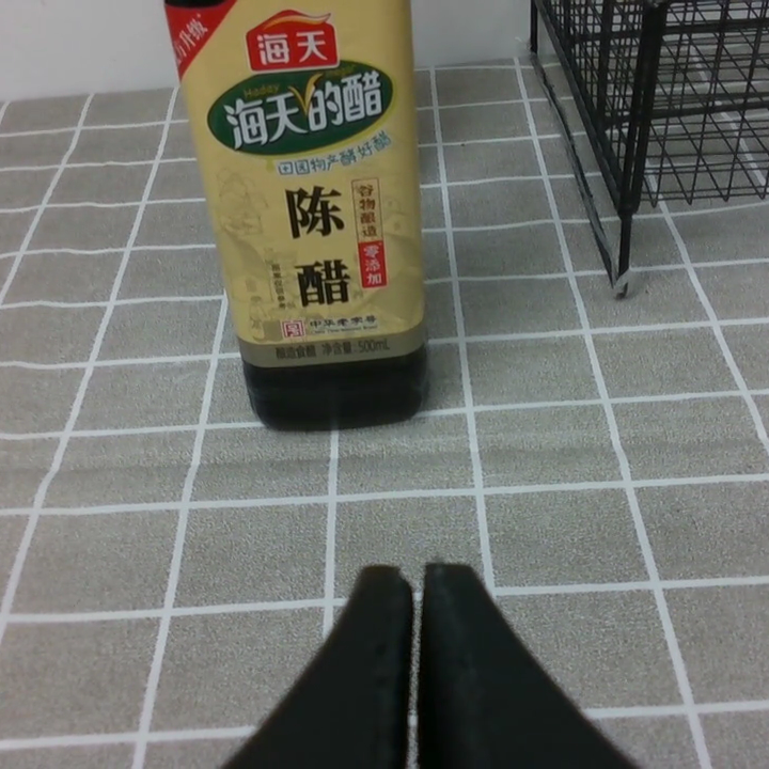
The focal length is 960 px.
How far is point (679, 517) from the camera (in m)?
0.297
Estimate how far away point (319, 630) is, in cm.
27.4
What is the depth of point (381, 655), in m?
0.091
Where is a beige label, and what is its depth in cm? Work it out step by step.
Location: (297, 71)
Edges: (204, 186), (418, 173)
Span in pixels = √((418 - 204)² + (186 - 173)²) = 214 px
True span ≈ 6.1 cm
Distance from the camera = focal length × true span / span in pixels = 960 × 6.1 / 214 = 27.4 cm
